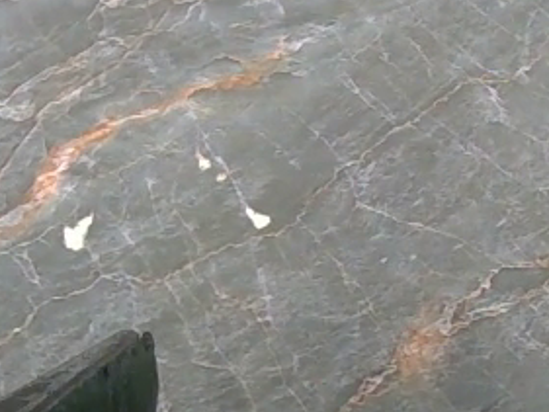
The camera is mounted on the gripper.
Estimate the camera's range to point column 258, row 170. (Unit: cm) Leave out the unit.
23.8

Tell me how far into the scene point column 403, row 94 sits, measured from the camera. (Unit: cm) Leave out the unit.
24.6

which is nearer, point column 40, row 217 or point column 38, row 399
point column 38, row 399

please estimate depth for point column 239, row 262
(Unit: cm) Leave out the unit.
22.4

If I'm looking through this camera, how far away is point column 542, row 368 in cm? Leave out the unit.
19.8

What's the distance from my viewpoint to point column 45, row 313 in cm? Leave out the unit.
22.3

